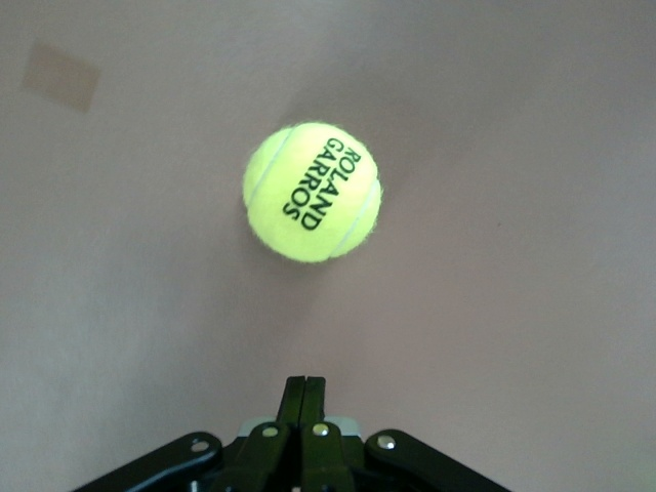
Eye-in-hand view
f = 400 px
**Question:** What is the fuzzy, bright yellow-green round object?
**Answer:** A tennis ball

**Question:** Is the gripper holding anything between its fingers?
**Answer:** No, the gripper's fingers are closed with nothing between them.

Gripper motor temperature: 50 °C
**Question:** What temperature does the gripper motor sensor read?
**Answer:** 50 °C

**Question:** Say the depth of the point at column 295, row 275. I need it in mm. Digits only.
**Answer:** 234

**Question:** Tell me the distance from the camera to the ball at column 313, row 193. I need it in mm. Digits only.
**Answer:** 166

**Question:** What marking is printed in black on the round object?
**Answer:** It has the words "Roland Garros" printed on it.

